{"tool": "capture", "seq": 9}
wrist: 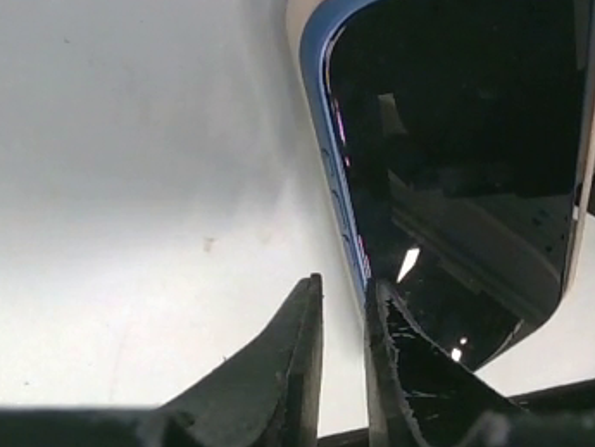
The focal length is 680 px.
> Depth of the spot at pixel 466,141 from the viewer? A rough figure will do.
15 centimetres
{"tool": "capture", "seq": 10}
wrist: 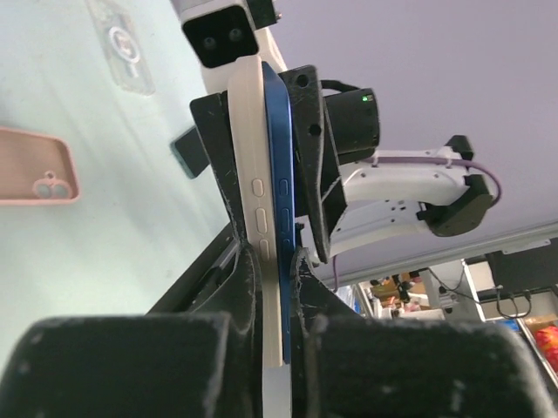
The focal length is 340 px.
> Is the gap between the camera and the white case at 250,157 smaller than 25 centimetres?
Yes
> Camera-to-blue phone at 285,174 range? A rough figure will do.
13 centimetres
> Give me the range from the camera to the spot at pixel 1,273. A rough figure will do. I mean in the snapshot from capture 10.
29 centimetres
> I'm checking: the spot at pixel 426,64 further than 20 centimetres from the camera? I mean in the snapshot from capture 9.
No
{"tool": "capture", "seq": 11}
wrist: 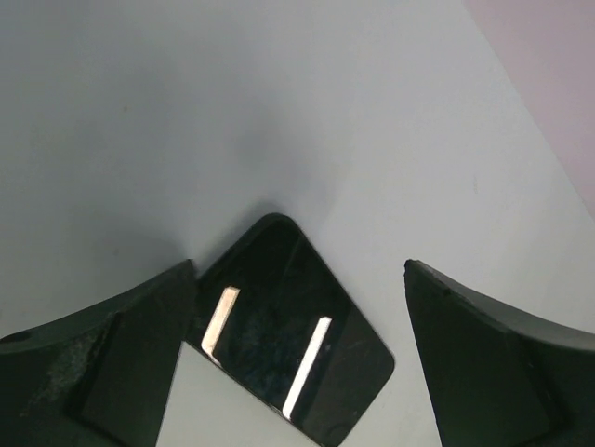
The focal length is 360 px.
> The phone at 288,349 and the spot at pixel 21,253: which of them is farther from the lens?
The phone at 288,349
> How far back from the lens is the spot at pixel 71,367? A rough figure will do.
7 centimetres
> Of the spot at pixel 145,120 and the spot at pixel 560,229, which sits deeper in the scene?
The spot at pixel 560,229
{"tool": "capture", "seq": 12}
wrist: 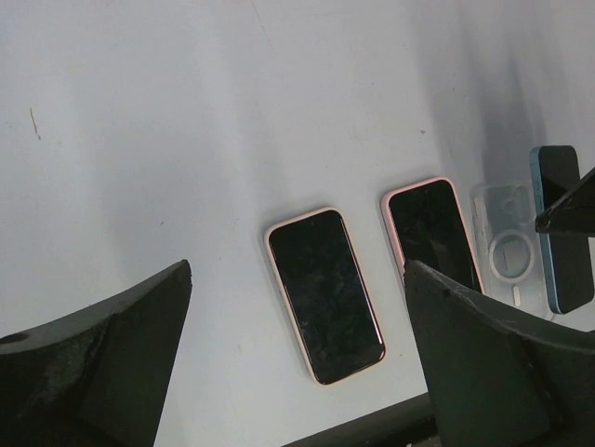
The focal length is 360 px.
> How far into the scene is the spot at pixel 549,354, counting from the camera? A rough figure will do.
6 centimetres
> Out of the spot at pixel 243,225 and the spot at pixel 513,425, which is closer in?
The spot at pixel 513,425
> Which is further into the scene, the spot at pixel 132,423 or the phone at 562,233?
The phone at 562,233
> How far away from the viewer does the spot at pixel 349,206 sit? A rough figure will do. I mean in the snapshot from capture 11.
19 centimetres
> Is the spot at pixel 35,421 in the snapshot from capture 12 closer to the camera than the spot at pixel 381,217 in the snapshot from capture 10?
Yes
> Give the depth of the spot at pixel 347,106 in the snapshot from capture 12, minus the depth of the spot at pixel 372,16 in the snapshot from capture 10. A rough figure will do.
-37 centimetres
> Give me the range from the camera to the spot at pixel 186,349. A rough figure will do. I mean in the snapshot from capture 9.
19 centimetres
